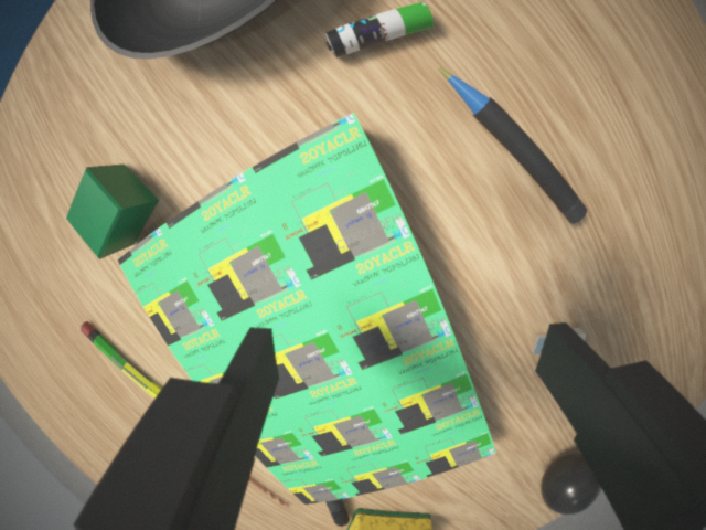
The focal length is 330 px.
**Checking: how far is the block at column 110, row 209 from my camera right now, in centimeters? Round it. Return JSON.**
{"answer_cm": 13}

**Tell me the distance from the viewpoint to the ball at column 569, row 485. Use centimeters. Round it. Return JSON.**
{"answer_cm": 17}

**Is the pencil at column 119, row 360 farther from the camera than the marker at column 521, row 148? Return JSON.**
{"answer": true}

**How far apart, point to point, are the book at column 327, row 313 and the ball at column 569, row 485, in centimeters? Round it. Return JSON.**
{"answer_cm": 23}

